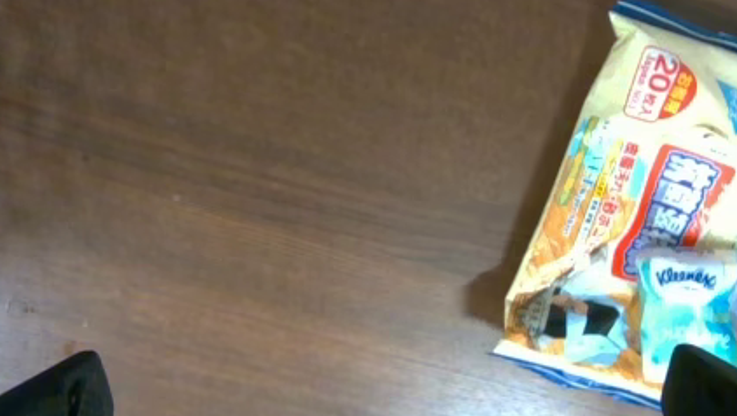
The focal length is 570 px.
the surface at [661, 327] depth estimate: 0.330 m
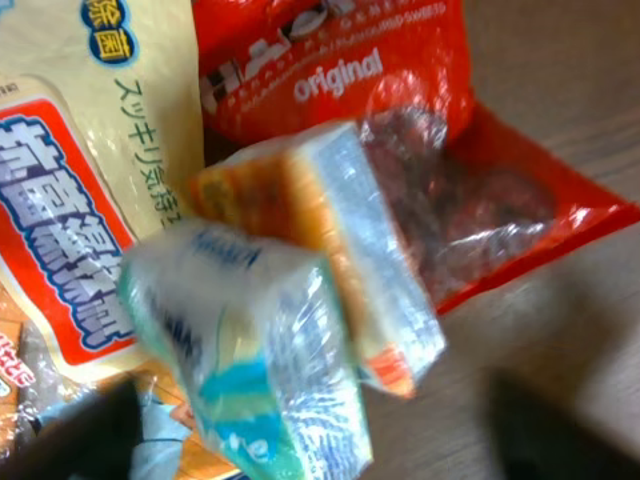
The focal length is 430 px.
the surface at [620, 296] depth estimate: 0.233 m
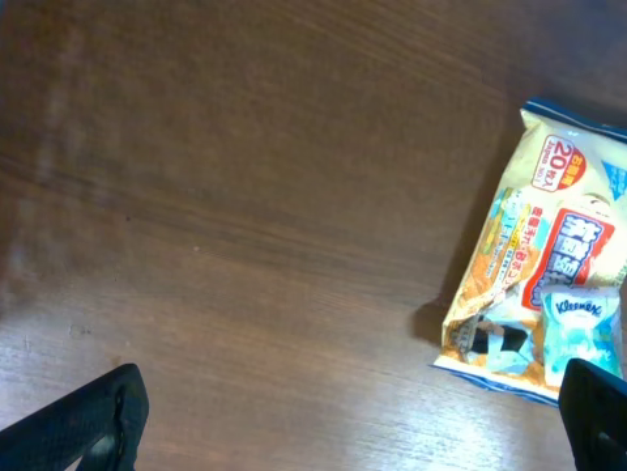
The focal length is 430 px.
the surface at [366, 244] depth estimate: 0.330 m
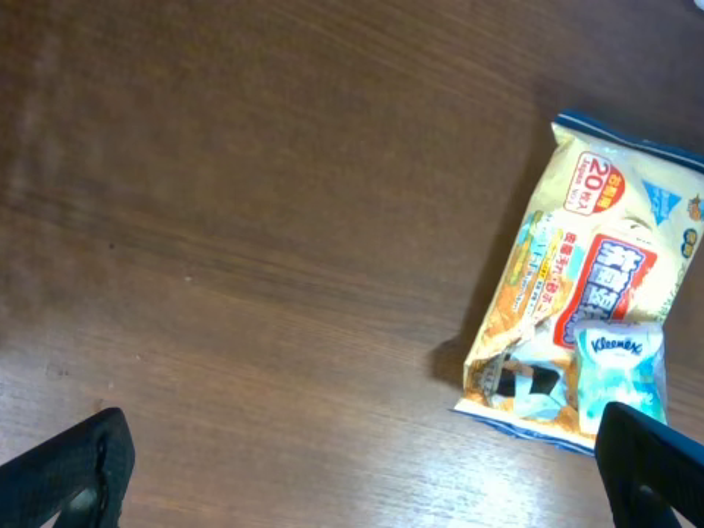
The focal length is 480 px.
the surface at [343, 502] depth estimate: 0.359 m
